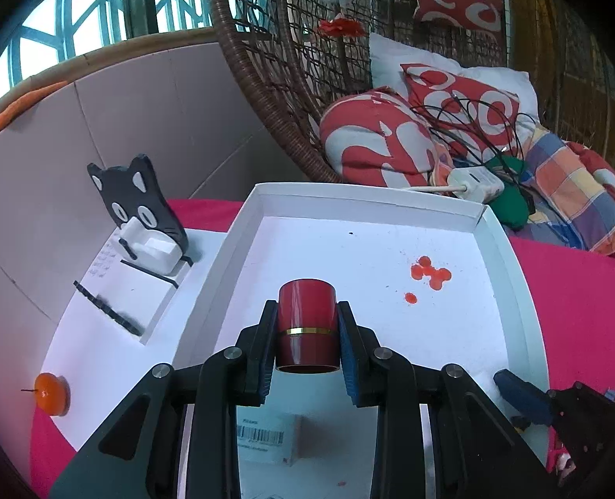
<question>Let me know the depth of the point at <408, 75>.</question>
<answer>around 0.449 meters</answer>
<question>Which sits further from the lens, the point at <473, 349> or the point at <423, 191>?</question>
<answer>the point at <423, 191></answer>
<question>How far into the scene is the point at <460, 202>, counting from the camera?</question>
<answer>around 0.208 meters</answer>
<question>Estimate how far from the lens the point at <454, 142> is.</question>
<answer>around 0.462 meters</answer>
<question>I'd like the distance from the camera to the point at <247, 442>.</question>
<answer>around 0.094 meters</answer>
